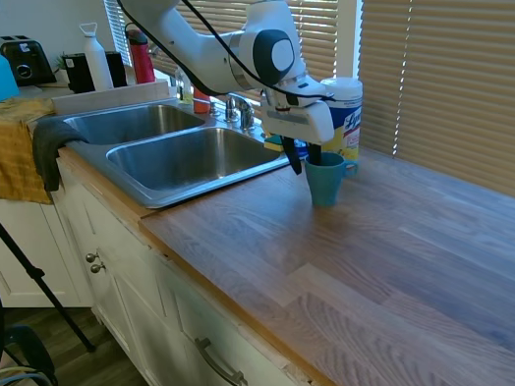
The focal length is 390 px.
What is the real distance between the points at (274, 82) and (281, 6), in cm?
13.4
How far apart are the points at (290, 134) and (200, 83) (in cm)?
20.6
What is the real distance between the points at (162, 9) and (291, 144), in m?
0.402
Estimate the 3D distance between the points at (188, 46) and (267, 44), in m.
0.128
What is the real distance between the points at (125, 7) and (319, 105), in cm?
33.6
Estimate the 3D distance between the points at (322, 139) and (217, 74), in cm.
21.5
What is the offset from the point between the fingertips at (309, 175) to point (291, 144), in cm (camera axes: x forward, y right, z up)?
-1.6, -3.8, 6.4
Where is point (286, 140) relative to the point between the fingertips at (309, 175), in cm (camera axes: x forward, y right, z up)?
-2.1, -4.9, 7.2
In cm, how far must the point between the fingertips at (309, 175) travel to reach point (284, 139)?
9.3
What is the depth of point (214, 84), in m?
0.662
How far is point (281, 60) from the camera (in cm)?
63.2
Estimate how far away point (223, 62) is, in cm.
62.7
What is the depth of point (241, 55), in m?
0.609
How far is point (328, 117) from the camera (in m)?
0.719
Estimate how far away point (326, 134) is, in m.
0.725
